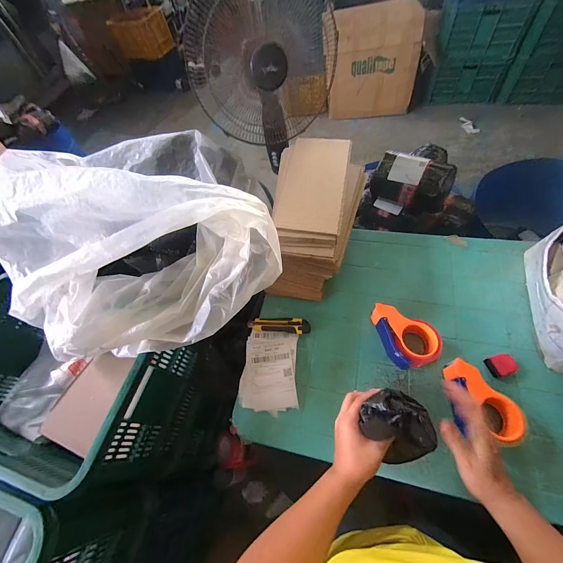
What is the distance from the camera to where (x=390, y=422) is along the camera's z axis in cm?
39.3

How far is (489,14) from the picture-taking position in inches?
68.20

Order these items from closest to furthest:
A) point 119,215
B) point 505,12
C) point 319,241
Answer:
point 119,215 → point 319,241 → point 505,12

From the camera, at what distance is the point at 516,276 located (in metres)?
0.714

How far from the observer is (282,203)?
66.4 centimetres

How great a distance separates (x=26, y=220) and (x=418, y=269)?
893 millimetres

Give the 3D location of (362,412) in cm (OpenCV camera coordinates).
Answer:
(12.4, 20.1, 41.7)

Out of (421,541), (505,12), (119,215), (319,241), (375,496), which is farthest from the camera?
(505,12)

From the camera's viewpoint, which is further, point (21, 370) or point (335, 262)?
point (21, 370)

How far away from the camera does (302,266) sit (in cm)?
71.6

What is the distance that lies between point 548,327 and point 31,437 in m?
1.165

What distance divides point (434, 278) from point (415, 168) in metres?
0.387

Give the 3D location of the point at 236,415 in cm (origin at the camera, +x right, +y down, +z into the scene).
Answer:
(-10.2, 30.3, 61.9)

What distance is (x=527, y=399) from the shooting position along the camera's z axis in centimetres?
57.6

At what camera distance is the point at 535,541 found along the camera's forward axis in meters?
0.321

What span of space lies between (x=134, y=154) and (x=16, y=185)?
286 mm

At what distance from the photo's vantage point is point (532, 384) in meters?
0.586

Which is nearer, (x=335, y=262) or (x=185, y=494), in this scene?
(x=335, y=262)

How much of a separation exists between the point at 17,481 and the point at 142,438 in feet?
0.635

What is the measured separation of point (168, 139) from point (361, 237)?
23.14 inches

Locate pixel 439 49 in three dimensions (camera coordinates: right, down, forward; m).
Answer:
(1.157, -1.703, 2.003)

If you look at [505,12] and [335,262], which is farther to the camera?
[505,12]

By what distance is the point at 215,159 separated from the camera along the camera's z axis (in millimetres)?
698
